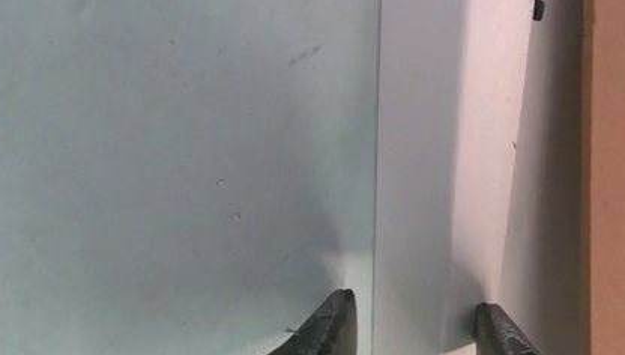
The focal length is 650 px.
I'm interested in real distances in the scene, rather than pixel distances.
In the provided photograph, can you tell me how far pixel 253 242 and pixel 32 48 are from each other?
0.05 metres

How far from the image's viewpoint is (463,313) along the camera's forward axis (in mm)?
142

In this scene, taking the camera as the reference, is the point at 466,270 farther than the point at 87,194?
Yes

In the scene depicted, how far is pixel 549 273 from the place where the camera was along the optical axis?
0.573ft

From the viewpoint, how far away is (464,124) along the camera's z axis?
12.8 cm

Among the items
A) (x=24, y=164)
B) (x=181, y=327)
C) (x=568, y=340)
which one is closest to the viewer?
(x=24, y=164)

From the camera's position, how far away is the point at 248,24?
12.0cm

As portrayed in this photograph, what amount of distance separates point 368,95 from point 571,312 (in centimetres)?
10.2

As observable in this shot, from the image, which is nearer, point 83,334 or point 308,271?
point 83,334

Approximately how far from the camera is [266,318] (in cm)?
14.1

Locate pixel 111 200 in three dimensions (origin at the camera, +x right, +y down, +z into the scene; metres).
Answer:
(-0.033, 0.004, 0.116)

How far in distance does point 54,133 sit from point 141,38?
0.065ft

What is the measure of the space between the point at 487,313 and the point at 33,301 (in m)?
0.08

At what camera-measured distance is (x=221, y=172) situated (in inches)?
4.92

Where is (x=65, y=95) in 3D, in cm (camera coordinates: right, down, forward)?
(-3.7, -1.2, 10.7)

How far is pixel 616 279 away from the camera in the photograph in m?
0.17

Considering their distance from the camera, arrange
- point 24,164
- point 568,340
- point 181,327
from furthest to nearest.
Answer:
point 568,340 > point 181,327 > point 24,164

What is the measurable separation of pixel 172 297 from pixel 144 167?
26 mm

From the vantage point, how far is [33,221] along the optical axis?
0.362 feet

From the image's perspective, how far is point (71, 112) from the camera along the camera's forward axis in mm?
108

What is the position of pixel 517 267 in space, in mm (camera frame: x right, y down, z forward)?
(55, 24, 165)

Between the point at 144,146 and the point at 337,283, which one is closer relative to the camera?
the point at 144,146

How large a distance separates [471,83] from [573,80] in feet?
0.15
